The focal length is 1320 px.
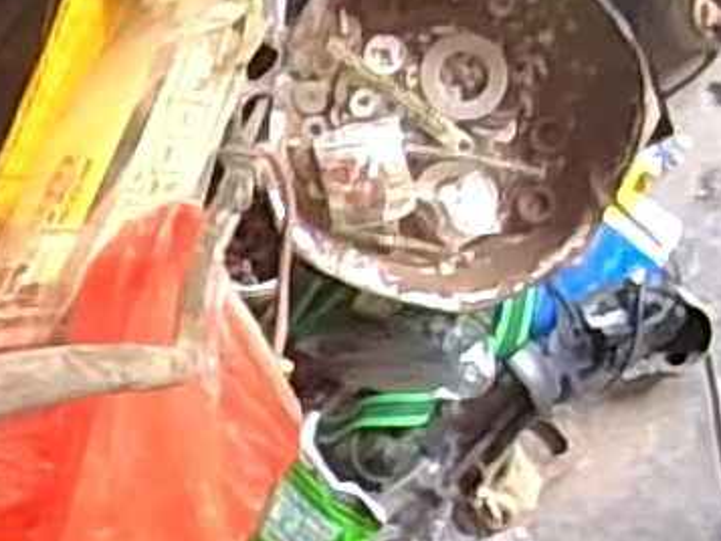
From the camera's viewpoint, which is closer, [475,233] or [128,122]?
[128,122]

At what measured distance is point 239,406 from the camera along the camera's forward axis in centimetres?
36.4

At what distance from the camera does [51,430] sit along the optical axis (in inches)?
12.04

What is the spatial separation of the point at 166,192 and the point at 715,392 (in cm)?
81.8

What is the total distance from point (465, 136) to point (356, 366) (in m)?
0.208

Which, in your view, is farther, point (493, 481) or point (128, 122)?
point (493, 481)

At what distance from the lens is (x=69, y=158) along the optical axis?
12.18 inches

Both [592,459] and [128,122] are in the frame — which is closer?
[128,122]

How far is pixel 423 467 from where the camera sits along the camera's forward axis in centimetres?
107.9

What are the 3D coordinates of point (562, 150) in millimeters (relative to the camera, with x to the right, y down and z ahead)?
(147, -88, 961)

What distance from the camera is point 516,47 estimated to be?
95.5cm

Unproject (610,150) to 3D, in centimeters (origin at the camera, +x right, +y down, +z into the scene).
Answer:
(17.9, -8.6, 94.2)

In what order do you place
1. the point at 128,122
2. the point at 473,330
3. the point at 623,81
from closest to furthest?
the point at 128,122 → the point at 623,81 → the point at 473,330

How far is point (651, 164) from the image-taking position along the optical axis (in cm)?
105.7

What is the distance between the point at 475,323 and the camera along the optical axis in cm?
104.2

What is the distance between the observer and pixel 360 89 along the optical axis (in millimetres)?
968

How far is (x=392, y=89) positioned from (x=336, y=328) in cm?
20.0

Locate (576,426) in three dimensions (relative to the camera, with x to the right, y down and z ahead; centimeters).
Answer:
(17.7, 12.8, 109.2)

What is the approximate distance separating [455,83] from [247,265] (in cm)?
20.3

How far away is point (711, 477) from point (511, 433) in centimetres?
18.2

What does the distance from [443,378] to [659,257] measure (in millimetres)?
204

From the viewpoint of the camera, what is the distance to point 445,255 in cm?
98.2

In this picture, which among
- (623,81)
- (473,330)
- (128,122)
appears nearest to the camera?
(128,122)
